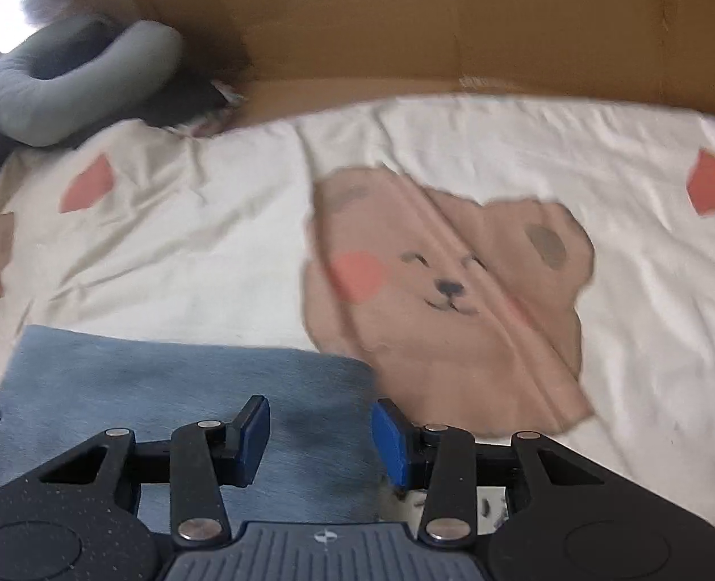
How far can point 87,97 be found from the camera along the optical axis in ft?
1.23

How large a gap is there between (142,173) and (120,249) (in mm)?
86

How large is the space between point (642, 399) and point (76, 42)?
71.6cm

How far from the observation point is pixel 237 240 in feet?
1.00

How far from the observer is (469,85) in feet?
1.26

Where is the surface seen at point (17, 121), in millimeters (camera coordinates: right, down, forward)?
(-401, -210, 351)

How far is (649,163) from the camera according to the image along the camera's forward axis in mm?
252

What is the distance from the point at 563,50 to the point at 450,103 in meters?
0.12

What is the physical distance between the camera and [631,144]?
0.876 ft

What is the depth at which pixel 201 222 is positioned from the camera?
1.059 feet

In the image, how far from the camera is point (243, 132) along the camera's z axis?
394mm

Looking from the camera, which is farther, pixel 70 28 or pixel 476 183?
pixel 70 28

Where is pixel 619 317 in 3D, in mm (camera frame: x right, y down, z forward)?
(142, 13, 196)

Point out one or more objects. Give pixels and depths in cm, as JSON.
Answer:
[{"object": "garment", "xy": [162, 382], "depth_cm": 16.5}]

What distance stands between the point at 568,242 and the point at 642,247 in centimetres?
5.1

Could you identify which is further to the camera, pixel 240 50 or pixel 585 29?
pixel 240 50

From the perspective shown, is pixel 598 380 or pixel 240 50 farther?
pixel 240 50

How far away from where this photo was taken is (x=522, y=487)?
73 mm
